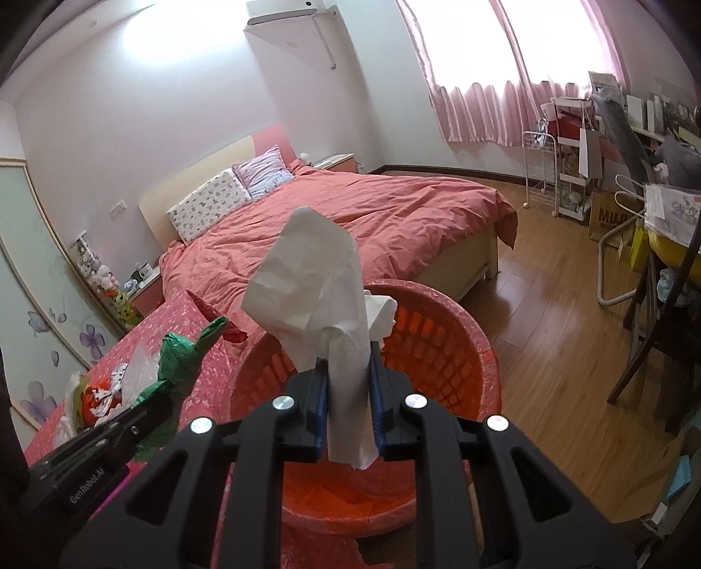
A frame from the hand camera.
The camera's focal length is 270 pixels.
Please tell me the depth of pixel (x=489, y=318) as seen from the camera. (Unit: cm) I'd estimate 105.8 centimetres.
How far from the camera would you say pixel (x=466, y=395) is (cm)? Pixel (x=466, y=395) sits about 24.8 centimetres away.
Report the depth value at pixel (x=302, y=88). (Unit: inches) Pixel (x=302, y=88) sits about 86.2 inches away.
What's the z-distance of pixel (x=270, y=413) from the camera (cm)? The depth is 7.1 centimetres.
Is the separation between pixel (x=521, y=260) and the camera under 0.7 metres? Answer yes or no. No.
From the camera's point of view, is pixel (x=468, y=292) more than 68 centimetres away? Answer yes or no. Yes.
